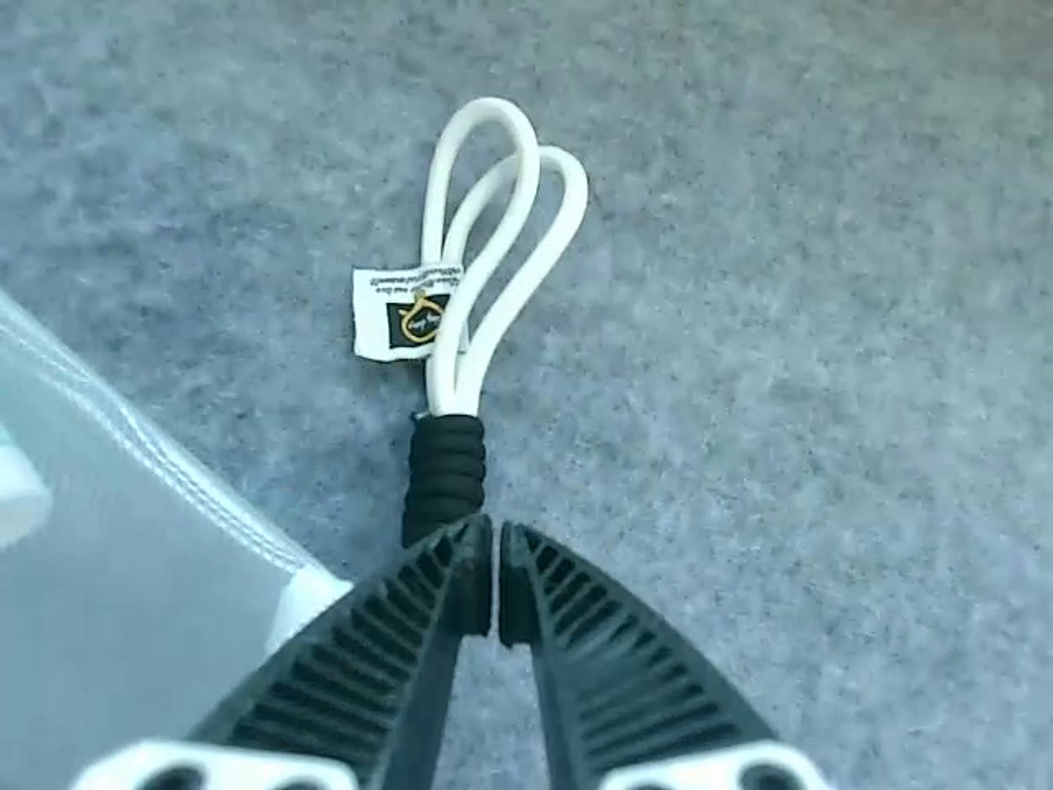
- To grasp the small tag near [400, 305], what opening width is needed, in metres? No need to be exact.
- 0.02 m
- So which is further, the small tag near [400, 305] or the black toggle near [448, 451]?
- the small tag
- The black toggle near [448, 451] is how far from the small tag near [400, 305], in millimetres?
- 47 mm
